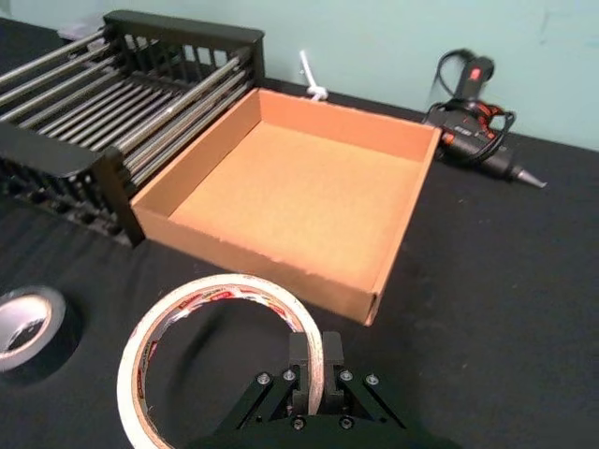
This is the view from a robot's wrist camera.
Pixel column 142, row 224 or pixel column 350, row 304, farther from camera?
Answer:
pixel column 142, row 224
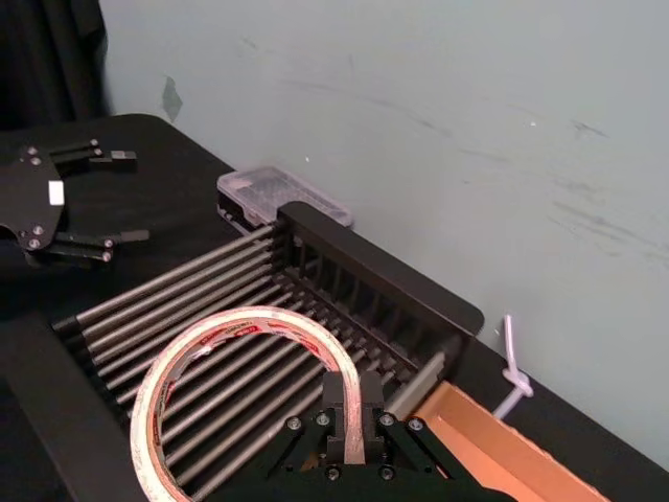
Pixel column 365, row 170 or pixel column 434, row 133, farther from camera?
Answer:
pixel column 365, row 170
